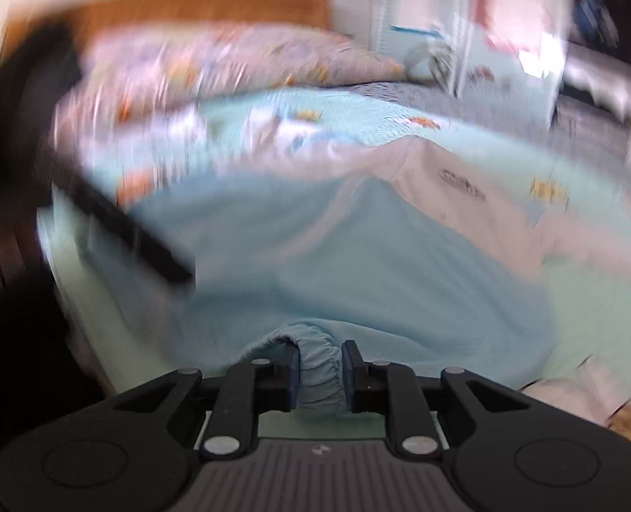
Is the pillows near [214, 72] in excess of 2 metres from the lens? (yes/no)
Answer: no
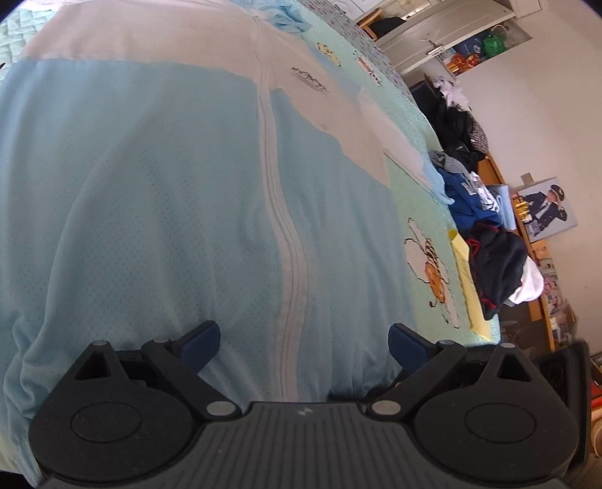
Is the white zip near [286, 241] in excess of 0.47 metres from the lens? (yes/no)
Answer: no
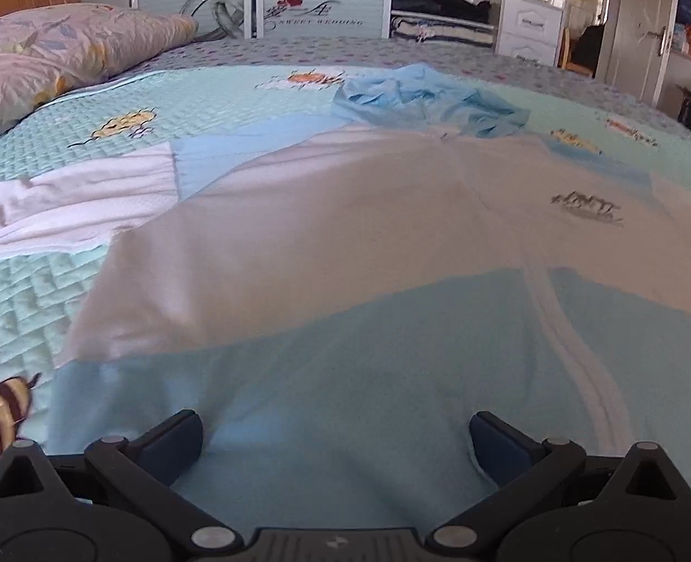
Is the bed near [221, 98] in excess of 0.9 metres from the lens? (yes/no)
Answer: no
